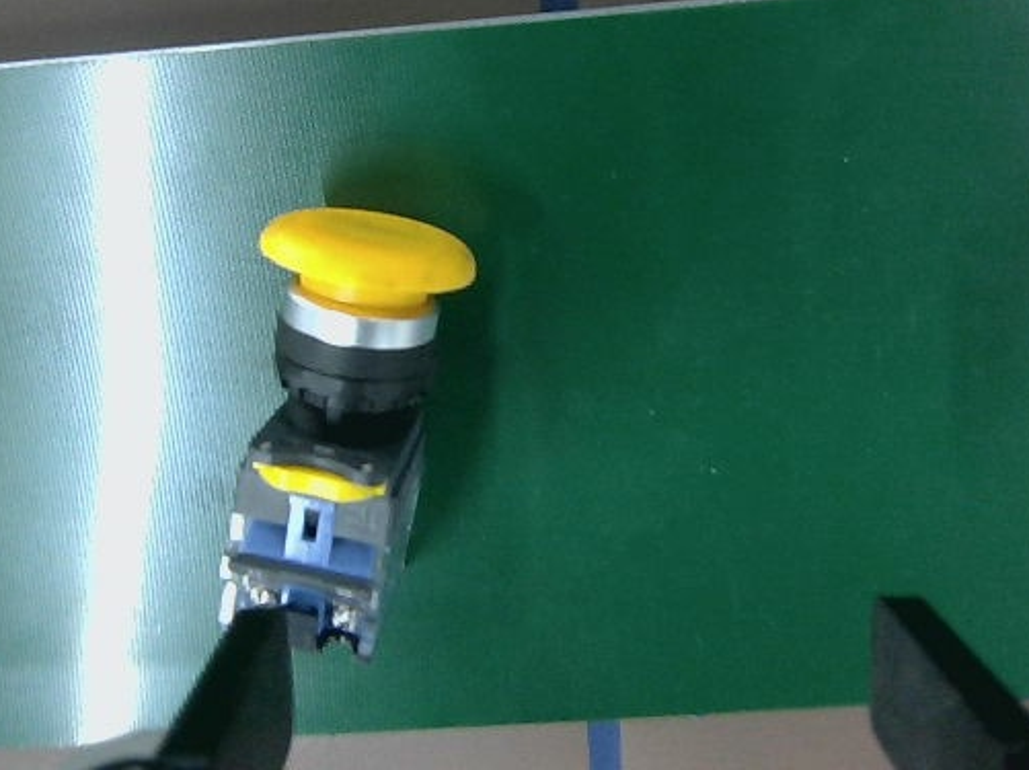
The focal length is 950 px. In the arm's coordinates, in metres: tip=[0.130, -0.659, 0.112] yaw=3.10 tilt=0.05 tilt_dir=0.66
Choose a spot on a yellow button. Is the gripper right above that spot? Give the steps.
Yellow button: pixel (346, 403)
Spot straight below the gripper: (569, 534)
Error right in the picture ≈ -0.041 m
Error up in the picture ≈ 0.035 m
Picture right, in the arm's axes = (cos(yaw), sin(yaw)) = (cos(3.10), sin(3.10)) = (-0.999, 0.042)
Picture up, in the arm's axes = (-sin(yaw), cos(yaw)) = (-0.042, -0.999)
Move = error right · picture right + error up · picture up = -0.041 · (-0.999, 0.042) + 0.035 · (-0.042, -0.999) = (0.039, -0.037) m
Goal = tip + move = (0.130, -0.659) + (0.039, -0.037) = (0.169, -0.696) m
Length of the move = √(0.039² + (-0.037)²) = 0.054 m
Lined up (within 0.02 m)? 0.054 ≥ 0.02, so no
